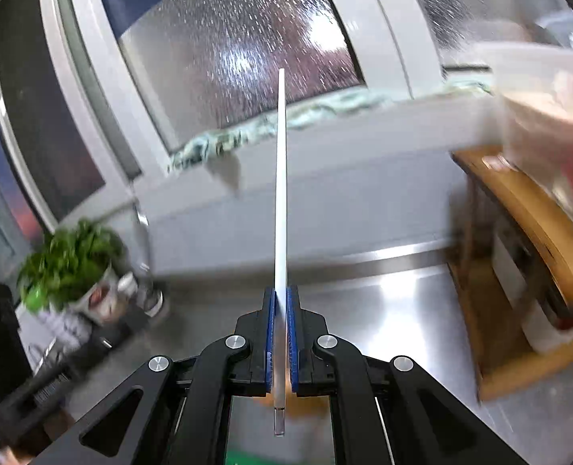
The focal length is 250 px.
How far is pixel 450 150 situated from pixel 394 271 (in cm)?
20.1

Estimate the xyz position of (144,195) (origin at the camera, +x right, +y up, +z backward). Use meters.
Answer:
(-0.258, 0.068, -0.392)

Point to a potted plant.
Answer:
[66, 260]

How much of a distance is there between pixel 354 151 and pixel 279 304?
23.1 centimetres

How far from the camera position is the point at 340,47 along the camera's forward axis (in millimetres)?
239

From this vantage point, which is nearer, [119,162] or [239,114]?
[239,114]

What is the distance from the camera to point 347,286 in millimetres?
385

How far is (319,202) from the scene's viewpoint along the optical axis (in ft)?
1.10

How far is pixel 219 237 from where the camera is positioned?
414mm

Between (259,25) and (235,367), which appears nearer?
(235,367)

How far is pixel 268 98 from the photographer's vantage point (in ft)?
0.99

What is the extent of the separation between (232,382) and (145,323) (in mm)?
120

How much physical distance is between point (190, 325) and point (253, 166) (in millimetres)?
326

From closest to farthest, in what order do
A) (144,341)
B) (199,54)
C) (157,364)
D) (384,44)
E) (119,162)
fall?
(157,364) < (384,44) < (199,54) < (119,162) < (144,341)

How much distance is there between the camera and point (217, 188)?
35.3 centimetres

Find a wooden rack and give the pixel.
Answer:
(519, 260)

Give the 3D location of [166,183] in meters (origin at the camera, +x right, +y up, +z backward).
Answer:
(-0.197, 0.082, -0.365)

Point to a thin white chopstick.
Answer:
(281, 180)

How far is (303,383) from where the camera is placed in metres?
0.07

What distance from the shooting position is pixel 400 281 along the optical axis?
35.1cm
